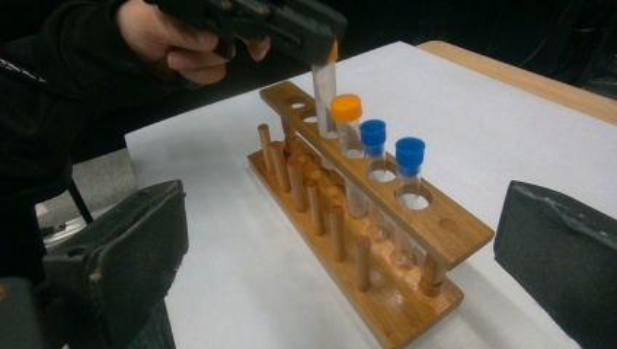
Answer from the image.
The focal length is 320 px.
<question>Any idea how wide the orange cap at (345,105) is? I need it in inches.</question>
<answer>0.8 inches</answer>
<question>The wooden rack at (402,298) — depth? I need it in inches.</question>
<answer>8.7 inches</answer>
